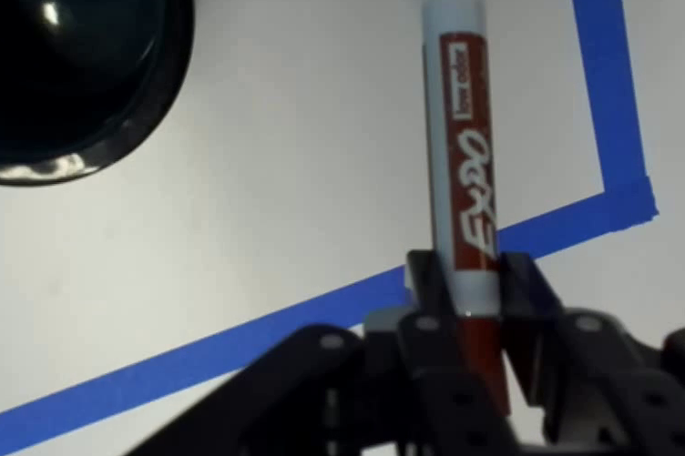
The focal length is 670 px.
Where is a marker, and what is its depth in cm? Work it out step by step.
Location: (463, 205)
Endpoints: (430, 197), (492, 194)
Apparent span = √((492 − 430)² + (197 − 194)²) = 62 px
True span ≈ 1.5 cm
Distance from the camera = focal length × true span ÷ apparent span = 670 × 1.5 ÷ 62 = 16.2 cm
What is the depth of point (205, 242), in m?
0.32
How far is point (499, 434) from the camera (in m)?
0.09
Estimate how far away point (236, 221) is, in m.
0.31
